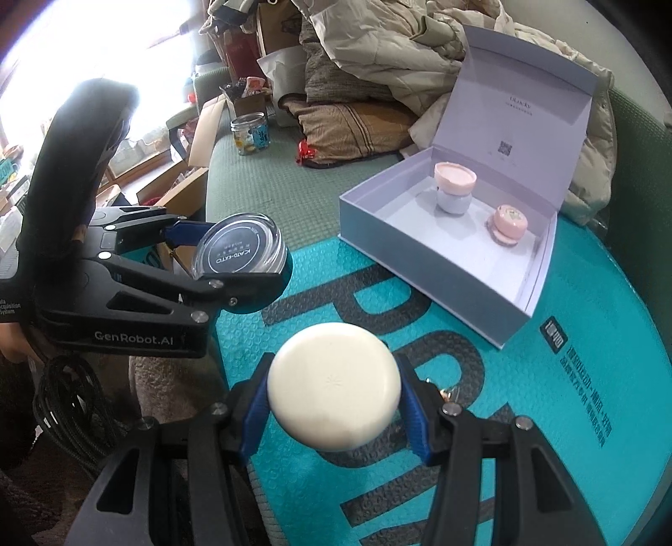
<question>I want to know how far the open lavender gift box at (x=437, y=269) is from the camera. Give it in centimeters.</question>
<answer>21.4 centimeters</answer>
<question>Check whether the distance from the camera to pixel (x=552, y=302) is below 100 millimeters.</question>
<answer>no</answer>
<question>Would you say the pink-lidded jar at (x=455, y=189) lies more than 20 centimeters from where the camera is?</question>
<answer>yes</answer>
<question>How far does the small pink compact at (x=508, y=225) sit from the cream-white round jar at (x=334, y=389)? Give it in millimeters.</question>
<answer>299 millimeters</answer>
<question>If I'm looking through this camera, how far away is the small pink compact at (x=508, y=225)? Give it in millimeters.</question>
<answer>261 millimeters</answer>
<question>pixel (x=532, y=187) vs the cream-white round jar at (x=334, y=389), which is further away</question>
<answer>pixel (x=532, y=187)</answer>
